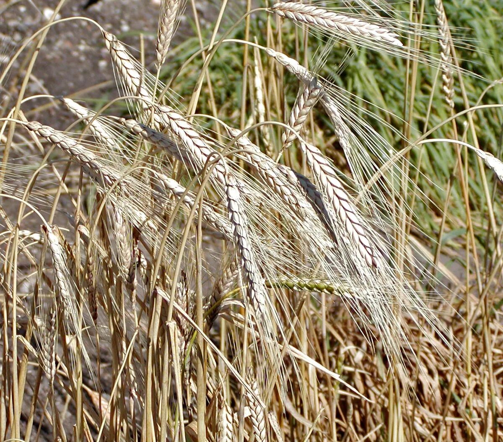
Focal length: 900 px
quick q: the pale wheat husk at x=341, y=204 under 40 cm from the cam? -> No
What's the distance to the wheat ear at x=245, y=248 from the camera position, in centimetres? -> 56.3 cm
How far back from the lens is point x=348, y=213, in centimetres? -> 56.2 cm
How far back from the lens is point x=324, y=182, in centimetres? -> 57.1 cm
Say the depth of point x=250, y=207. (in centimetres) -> 61.8 cm
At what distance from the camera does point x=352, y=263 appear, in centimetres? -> 57.6 cm
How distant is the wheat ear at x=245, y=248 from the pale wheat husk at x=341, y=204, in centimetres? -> 6.6 cm
